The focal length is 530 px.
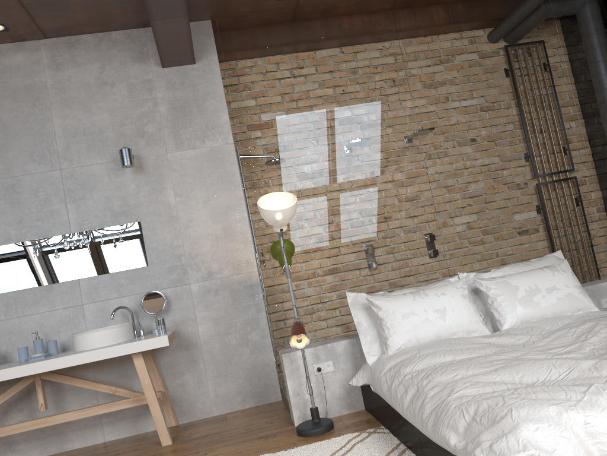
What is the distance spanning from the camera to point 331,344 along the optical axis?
369 centimetres

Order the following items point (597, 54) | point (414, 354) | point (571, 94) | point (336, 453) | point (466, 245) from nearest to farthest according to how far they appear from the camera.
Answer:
point (336, 453) → point (414, 354) → point (466, 245) → point (571, 94) → point (597, 54)

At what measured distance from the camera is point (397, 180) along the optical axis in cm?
410

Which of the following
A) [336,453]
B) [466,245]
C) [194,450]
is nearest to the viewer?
[336,453]

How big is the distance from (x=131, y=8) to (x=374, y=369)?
132 inches

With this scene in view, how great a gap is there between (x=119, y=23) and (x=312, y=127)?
1.91 meters

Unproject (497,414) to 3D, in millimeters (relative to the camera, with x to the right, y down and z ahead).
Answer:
(716, 685, 1937)

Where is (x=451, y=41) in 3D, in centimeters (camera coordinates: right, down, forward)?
(121, -152, 430)

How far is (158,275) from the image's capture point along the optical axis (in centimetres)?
438

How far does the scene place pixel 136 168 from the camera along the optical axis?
4.44 metres

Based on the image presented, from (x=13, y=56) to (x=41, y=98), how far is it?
43 centimetres

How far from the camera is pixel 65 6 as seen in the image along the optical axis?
4.03 meters

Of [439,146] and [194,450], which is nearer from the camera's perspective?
[194,450]

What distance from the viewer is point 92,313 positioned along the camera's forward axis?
14.0 feet

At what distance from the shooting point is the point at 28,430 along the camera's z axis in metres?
4.11

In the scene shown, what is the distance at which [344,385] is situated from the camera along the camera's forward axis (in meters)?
3.67

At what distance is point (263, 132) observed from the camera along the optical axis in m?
3.99

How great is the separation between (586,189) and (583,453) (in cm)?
315

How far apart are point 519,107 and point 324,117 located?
5.38ft

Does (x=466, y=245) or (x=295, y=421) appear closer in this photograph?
(x=295, y=421)

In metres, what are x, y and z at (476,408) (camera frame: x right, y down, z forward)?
(0.69, 0.71, 2.08)

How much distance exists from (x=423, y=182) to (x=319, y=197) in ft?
2.77

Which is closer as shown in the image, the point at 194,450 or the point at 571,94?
the point at 194,450
